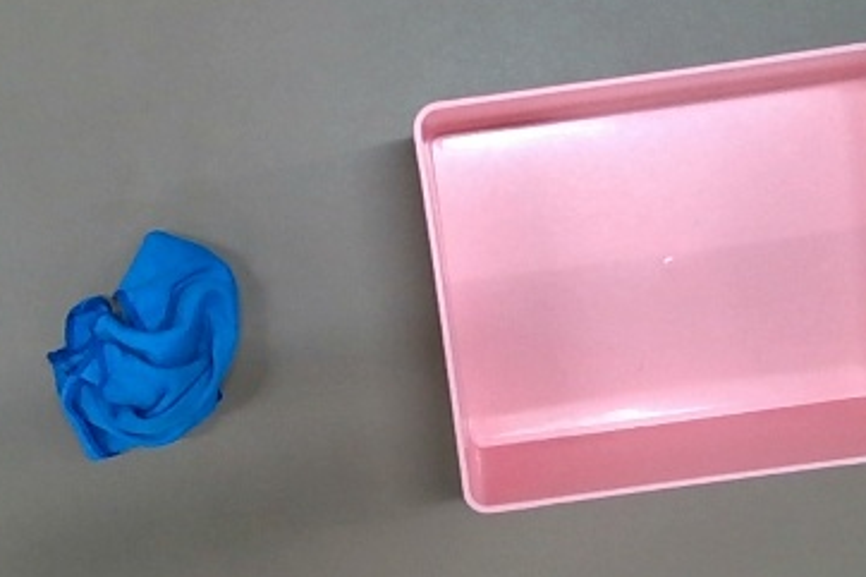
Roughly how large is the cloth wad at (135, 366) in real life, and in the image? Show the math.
True size ≈ 15.1 cm
Edges: (72, 428), (234, 271)
Size in the image = √((234 - 72)² + (428 - 271)²) = 226 px
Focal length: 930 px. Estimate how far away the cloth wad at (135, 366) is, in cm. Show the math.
Distance from the camera = focal length · true size / size in the image = 930 · 15.1 / 226 = 62.1 cm
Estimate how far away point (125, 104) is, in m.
0.616
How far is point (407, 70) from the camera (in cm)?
60.7
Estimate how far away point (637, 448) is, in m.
0.607
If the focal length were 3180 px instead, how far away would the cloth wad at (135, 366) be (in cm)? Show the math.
Distance from the camera = focal length · true size / size in the image = 3180 · 15.1 / 226 = 212.5 cm
